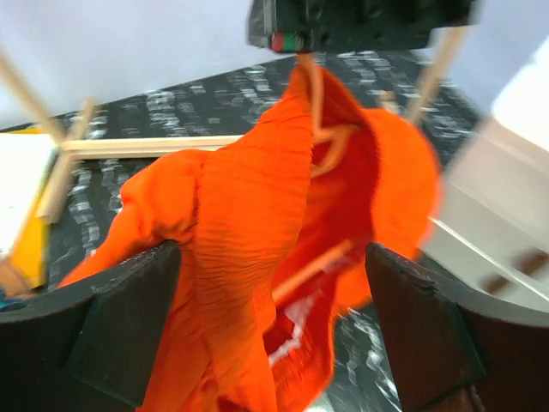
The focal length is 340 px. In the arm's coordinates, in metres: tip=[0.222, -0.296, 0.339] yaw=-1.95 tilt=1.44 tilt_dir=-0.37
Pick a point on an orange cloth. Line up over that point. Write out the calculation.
Orange cloth: pixel (244, 212)
Going straight down, the gripper lands at: (271, 252)
Offset right in the image ≈ -0.011 m
Offset up in the image ≈ 0.013 m
Image right, in the arm's axes = (cos(yaw), sin(yaw)) = (cos(-1.95), sin(-1.95)) = (-0.370, -0.929)
Image up, in the arm's axes = (-sin(yaw), cos(yaw)) = (0.929, -0.370)
Move = offset right · image right + offset up · image up = -0.011 · (-0.370, -0.929) + 0.013 · (0.929, -0.370) = (0.016, 0.005) m
Target = tip + move = (0.222, -0.296) + (0.016, 0.005) = (0.238, -0.291) m
Length of the move = √(0.016² + 0.005²) = 0.017 m
Already lined up (within 0.02 m)? 0.017 < 0.02, so yes
